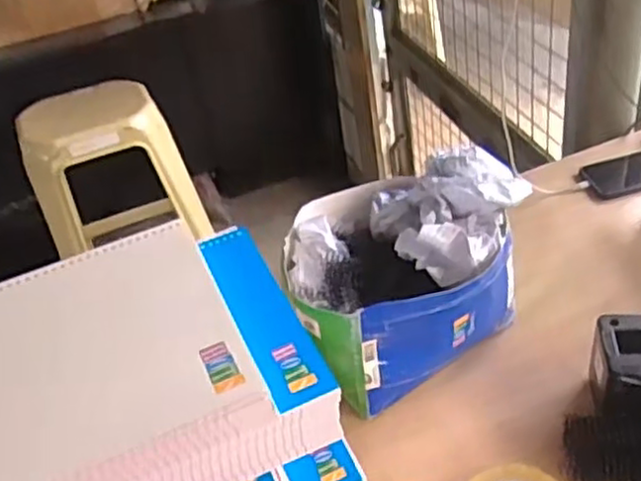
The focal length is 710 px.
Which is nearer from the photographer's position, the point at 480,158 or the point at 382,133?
the point at 480,158

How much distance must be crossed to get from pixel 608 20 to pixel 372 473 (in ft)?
2.511

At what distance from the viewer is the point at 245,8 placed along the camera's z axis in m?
2.350

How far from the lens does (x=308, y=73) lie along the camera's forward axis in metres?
2.634

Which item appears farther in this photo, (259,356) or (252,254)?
(252,254)

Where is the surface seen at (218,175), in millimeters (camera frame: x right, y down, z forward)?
(-396, -254, 2894)

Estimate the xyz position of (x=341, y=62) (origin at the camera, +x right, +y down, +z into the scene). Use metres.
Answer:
(0.078, -0.611, 2.487)

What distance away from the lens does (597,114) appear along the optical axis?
1.126 metres

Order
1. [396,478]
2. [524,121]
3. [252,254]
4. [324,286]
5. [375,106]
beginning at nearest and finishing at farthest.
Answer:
[252,254] < [396,478] < [324,286] < [524,121] < [375,106]

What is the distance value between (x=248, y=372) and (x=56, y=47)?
2.036 meters

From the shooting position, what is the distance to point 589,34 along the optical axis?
1078 millimetres

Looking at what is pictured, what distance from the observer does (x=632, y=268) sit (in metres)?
0.864

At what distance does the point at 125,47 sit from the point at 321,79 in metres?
0.679

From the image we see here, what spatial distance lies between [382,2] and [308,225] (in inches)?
58.66

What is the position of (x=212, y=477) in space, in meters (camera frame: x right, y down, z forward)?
(-0.070, 0.155, 0.471)

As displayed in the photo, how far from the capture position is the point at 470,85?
5.467 feet

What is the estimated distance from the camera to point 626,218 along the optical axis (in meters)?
0.919

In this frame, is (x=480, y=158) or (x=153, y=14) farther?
(x=153, y=14)

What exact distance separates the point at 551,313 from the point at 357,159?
2000 millimetres

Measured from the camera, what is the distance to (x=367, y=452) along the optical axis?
690mm

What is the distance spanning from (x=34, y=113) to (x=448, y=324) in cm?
177.2

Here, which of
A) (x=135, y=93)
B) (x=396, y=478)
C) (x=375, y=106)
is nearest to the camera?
(x=396, y=478)

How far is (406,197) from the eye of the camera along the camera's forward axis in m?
0.784
